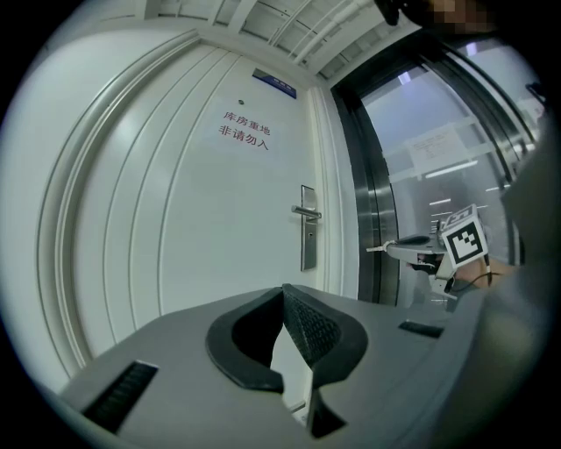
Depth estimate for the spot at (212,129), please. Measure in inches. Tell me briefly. Roughly 13.7 inches from the viewpoint.
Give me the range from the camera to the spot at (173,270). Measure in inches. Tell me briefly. Close to 10.0 inches.
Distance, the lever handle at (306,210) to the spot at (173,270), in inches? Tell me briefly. Straight line: 16.1 inches.
